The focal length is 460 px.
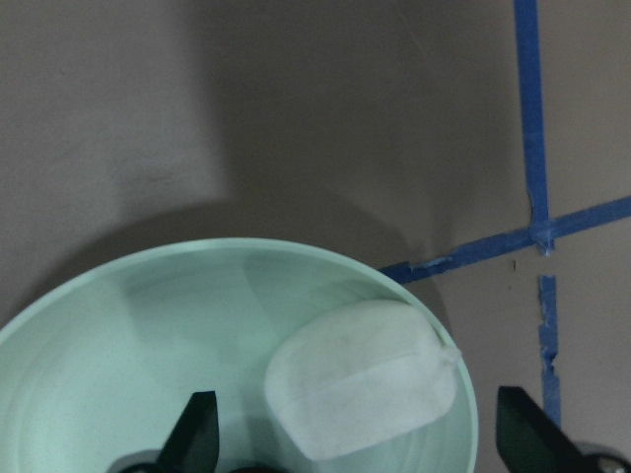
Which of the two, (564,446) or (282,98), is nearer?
(564,446)

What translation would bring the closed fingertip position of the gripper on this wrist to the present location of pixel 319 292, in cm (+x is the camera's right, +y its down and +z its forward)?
(-1.2, -3.7, 1.3)

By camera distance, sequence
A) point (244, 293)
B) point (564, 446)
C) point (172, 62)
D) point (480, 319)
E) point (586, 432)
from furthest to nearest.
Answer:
1. point (586, 432)
2. point (480, 319)
3. point (244, 293)
4. point (172, 62)
5. point (564, 446)

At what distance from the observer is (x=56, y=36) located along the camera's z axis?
141 millimetres

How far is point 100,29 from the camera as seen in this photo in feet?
0.468

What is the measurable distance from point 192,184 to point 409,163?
0.082 metres

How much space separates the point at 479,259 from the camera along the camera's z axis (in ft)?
0.649

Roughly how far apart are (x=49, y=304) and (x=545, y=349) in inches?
8.31

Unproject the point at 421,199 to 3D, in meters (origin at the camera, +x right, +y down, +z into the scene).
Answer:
(0.041, -0.016, 0.184)

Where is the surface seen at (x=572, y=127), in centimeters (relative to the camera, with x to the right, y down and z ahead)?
(10.6, -4.6, 19.0)

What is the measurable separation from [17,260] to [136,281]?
0.141 feet

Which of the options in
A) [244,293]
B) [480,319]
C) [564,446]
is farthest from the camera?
[480,319]

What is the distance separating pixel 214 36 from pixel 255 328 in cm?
10.6

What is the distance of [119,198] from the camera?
15.7cm

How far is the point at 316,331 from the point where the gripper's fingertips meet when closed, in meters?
0.028

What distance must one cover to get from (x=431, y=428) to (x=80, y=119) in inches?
7.17

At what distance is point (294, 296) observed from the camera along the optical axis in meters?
0.175

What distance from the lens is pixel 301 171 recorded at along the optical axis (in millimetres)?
169

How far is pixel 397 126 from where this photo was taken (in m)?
0.173

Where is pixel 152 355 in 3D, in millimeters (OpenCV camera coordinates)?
(-62, 44, 172)

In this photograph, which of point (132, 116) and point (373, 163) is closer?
point (132, 116)

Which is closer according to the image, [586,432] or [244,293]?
[244,293]

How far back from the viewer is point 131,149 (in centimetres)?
15.4

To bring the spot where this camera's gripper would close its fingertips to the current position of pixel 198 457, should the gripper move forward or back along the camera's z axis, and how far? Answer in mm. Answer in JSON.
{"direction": "back", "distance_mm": 37}

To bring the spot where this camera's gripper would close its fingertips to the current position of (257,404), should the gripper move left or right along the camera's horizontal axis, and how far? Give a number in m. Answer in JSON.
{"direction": "left", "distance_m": 0.037}

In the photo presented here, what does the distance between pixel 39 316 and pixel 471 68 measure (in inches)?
6.74

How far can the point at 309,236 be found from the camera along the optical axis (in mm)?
177
